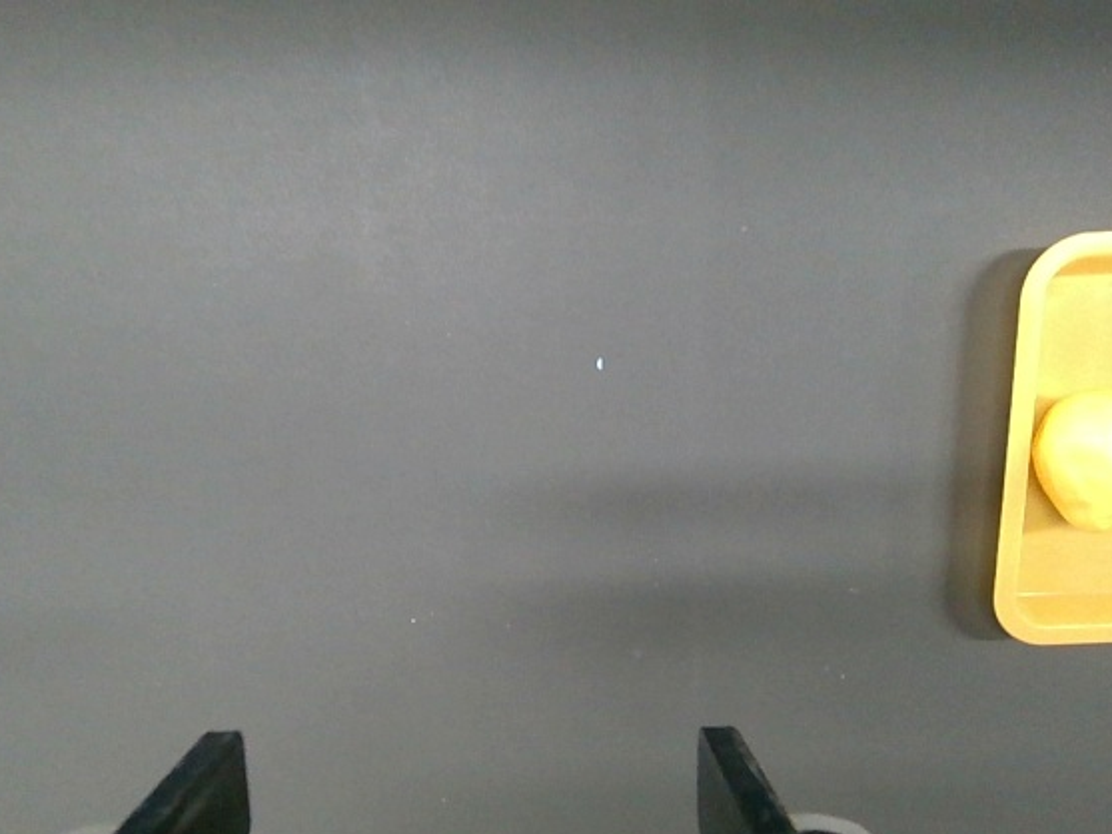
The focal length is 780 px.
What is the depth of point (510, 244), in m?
0.49
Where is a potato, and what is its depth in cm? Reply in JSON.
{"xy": [1095, 455], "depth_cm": 46.2}
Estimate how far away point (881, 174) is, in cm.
47.6
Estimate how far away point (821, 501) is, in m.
0.52
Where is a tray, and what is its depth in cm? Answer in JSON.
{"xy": [1059, 609], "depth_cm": 52.2}
